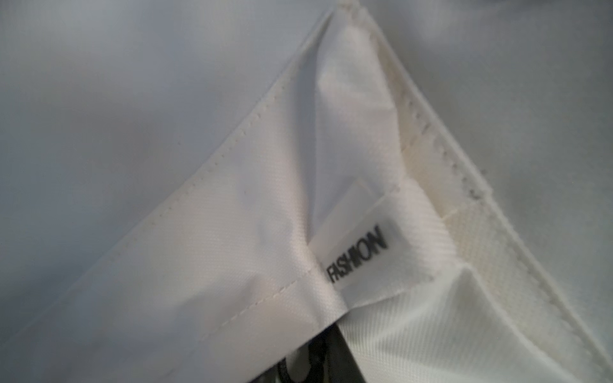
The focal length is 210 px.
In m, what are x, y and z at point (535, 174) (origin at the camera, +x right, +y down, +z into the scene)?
(0.061, -0.007, 0.056)

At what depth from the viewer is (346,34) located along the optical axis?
0.207 feet

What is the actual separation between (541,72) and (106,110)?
6.05 inches

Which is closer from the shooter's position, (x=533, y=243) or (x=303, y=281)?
(x=533, y=243)

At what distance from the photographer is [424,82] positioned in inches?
2.37

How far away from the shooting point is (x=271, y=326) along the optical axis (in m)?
0.09

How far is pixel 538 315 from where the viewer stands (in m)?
0.06

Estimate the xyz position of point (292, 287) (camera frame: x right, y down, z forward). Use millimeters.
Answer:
(-5, 35, 94)

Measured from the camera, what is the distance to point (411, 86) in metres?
0.06

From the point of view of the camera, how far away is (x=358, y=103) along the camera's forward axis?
6.2 centimetres

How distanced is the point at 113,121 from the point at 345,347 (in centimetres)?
12.9

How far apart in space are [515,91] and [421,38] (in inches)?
1.09

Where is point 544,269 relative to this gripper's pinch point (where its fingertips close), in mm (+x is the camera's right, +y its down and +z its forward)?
(66, -33, -36)

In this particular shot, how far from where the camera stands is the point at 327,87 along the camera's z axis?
0.213ft

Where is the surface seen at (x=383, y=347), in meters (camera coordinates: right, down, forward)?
(0.032, 0.055, 0.086)

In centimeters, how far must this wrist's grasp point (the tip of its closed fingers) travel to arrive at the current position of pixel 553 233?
8.8

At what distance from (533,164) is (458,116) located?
0.02 metres

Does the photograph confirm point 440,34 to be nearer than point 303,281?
Yes

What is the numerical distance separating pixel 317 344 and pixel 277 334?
0.055 feet

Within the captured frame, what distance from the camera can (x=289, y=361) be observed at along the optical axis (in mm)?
81

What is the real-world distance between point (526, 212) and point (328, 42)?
0.07 m

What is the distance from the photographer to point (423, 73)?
6.0 centimetres
